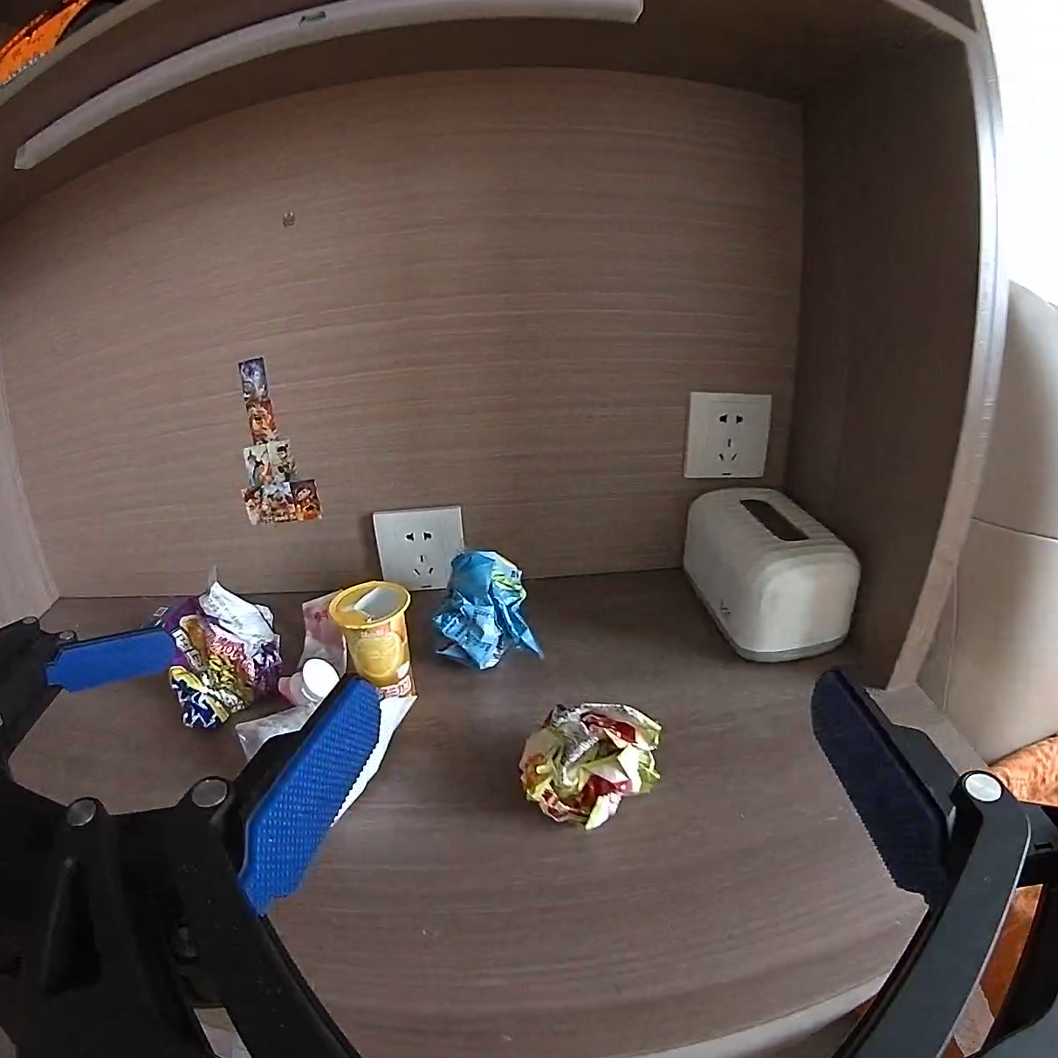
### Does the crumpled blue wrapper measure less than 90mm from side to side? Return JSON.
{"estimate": true}

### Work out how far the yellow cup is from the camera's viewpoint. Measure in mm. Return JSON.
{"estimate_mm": 319}

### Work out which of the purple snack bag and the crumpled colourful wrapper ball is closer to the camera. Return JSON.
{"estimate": "crumpled colourful wrapper ball"}

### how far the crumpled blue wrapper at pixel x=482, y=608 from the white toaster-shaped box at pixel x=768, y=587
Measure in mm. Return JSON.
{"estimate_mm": 210}

